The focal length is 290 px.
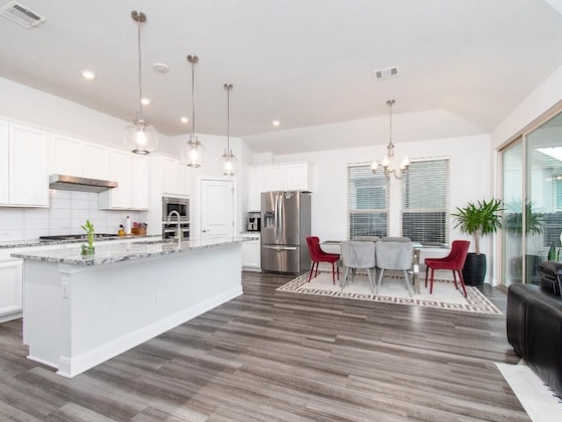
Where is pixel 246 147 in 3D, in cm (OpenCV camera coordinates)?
(-84, -152, 688)

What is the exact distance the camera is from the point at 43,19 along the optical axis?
8.33 feet

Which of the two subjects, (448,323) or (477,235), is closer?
(448,323)

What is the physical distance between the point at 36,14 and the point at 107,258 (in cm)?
228

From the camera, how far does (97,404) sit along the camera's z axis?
1868mm

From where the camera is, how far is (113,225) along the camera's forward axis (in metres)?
5.13

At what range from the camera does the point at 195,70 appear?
353cm

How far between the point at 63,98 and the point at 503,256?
7.67 m

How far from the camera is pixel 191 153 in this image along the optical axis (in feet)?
11.2

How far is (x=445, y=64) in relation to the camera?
11.4ft

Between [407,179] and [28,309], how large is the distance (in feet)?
20.8

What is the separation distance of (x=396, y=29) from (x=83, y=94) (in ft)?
14.0

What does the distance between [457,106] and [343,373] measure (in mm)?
4451

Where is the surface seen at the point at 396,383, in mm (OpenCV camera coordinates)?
(849, 1269, 2181)

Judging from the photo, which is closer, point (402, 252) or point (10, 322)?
point (10, 322)

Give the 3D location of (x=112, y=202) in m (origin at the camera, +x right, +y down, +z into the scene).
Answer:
(-2.83, -0.14, 4.76)

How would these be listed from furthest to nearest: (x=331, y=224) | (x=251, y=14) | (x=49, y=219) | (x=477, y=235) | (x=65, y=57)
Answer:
(x=331, y=224), (x=477, y=235), (x=49, y=219), (x=65, y=57), (x=251, y=14)

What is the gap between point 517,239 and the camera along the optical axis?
4.65 m

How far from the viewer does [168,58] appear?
3227 mm

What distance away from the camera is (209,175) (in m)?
6.30

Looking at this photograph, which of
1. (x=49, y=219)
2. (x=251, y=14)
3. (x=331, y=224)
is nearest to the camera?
(x=251, y=14)

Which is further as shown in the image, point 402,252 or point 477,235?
point 477,235

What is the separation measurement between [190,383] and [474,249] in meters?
5.78
